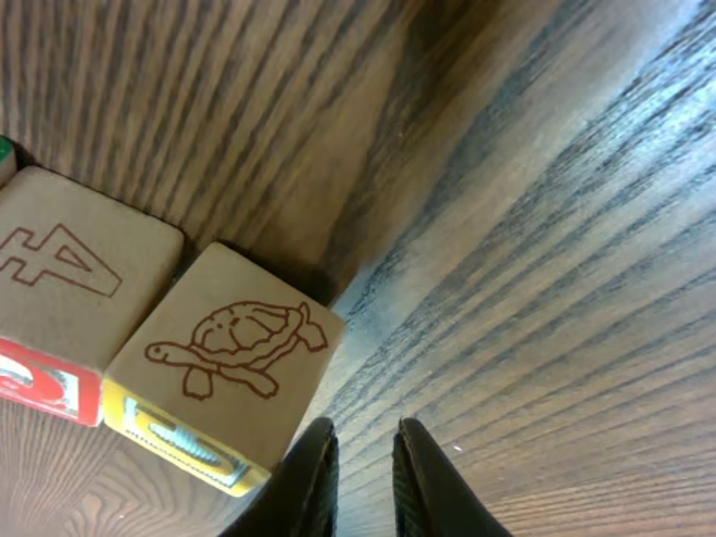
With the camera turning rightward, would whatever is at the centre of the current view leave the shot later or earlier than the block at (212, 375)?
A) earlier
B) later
B) later
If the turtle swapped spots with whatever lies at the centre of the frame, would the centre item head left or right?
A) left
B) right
A) left
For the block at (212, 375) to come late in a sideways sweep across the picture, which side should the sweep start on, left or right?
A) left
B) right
B) right
